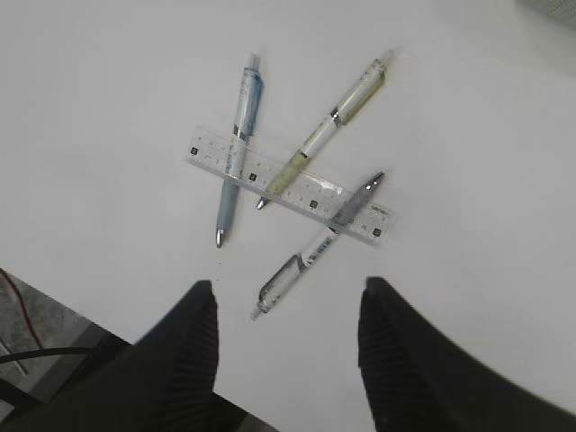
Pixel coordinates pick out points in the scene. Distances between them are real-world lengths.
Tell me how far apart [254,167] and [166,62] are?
109mm

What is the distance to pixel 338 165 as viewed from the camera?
1.082 ft

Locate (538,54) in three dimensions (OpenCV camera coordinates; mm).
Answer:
(168, -98, 301)

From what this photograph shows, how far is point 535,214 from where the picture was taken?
1.013 ft

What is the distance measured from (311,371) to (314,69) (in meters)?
0.231

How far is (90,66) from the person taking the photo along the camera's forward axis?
0.361m

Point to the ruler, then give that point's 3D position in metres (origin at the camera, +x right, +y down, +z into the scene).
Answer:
[290, 184], at (0.001, -0.011, 0.331)

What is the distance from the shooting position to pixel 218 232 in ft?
1.122

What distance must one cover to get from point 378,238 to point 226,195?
0.391 ft

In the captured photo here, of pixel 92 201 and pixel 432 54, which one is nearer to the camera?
pixel 432 54

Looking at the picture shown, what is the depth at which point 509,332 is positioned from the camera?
318 mm

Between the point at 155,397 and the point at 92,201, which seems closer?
the point at 155,397

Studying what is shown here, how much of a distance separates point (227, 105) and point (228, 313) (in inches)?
6.48

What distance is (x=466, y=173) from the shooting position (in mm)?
314

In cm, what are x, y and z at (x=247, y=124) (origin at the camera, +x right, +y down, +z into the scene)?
(-3.2, -5.6, 33.3)

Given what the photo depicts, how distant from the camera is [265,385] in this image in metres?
0.354

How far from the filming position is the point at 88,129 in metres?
0.364

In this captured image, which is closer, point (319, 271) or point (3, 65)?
point (319, 271)
